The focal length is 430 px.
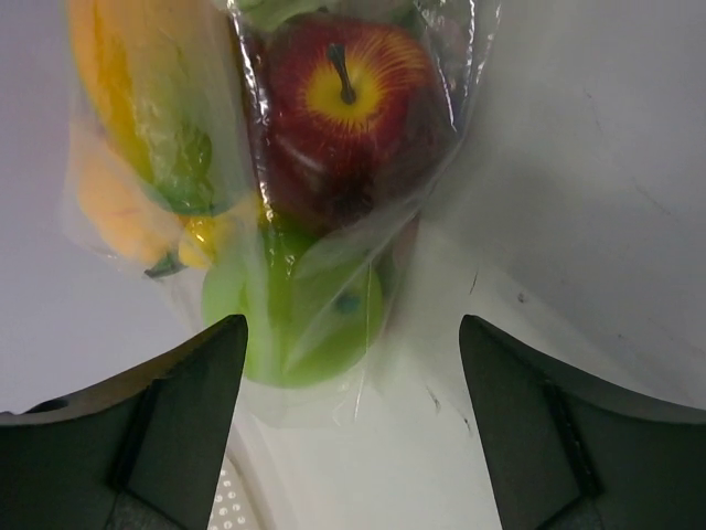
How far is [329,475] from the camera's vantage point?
26.8 centimetres

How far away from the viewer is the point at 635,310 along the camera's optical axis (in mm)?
129

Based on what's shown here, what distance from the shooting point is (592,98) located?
0.14 metres

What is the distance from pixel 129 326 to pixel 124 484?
30.9cm

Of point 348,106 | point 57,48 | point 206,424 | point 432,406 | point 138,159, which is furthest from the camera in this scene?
point 57,48

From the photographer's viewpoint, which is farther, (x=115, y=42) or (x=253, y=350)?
(x=253, y=350)

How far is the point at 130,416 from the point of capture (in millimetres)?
74

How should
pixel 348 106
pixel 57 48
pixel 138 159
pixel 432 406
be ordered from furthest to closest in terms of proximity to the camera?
pixel 57 48
pixel 432 406
pixel 138 159
pixel 348 106

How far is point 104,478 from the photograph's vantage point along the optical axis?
0.217 ft

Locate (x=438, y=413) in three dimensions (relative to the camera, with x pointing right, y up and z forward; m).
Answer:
(0.037, -0.065, 0.195)

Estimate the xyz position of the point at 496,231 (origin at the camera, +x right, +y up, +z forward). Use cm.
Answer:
(5.3, 1.5, 16.5)

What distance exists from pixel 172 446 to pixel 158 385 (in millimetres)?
14

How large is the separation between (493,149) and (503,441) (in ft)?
0.35

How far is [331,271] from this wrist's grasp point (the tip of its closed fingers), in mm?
27

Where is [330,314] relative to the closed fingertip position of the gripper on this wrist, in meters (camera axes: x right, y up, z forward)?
(-0.009, 0.001, 0.030)

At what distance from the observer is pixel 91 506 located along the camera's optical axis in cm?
6.5

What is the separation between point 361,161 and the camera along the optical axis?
0.456 ft

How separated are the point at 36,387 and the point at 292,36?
13.38 inches

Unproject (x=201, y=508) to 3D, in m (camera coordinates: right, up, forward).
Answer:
(-0.039, -0.059, 0.106)

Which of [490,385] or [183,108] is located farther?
[183,108]

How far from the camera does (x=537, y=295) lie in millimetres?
154

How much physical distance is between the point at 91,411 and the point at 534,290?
0.14m

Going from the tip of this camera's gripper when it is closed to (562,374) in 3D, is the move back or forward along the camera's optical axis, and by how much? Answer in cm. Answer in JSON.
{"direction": "back", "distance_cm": 5.7}

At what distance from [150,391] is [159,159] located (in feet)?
0.35

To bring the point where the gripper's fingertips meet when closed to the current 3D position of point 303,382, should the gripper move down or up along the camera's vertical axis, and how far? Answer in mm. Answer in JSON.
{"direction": "down", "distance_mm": 31}

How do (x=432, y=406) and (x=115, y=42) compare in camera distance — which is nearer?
(x=115, y=42)

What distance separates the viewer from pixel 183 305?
36.1 centimetres
